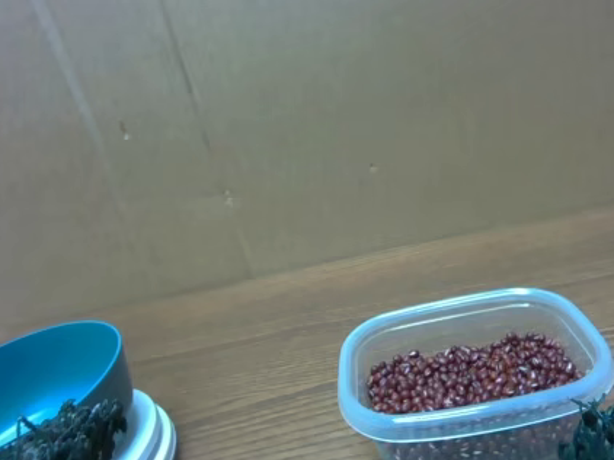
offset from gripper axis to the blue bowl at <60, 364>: 244 mm to the left / 175 mm down
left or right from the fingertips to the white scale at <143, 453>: left
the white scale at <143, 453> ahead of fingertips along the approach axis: 172 mm
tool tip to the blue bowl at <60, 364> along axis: 252 mm
